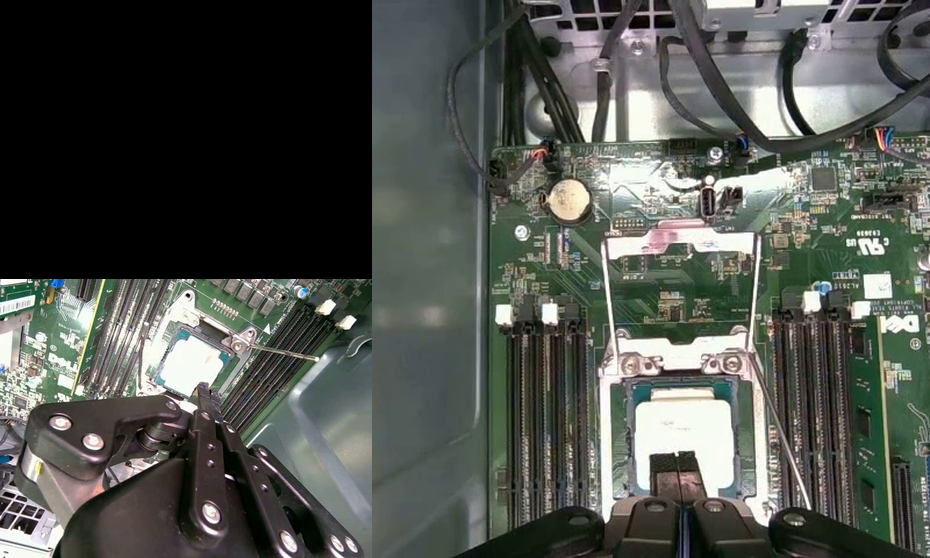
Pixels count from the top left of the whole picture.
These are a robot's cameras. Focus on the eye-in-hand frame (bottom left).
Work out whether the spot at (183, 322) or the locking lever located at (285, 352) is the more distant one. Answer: spot at (183, 322)
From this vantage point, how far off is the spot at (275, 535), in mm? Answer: 64
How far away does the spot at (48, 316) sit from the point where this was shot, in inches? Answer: 7.0
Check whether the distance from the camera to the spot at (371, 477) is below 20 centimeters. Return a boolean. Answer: true
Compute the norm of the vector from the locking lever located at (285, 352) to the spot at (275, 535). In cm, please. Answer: 11.3
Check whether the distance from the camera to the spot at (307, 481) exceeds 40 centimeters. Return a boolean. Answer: false
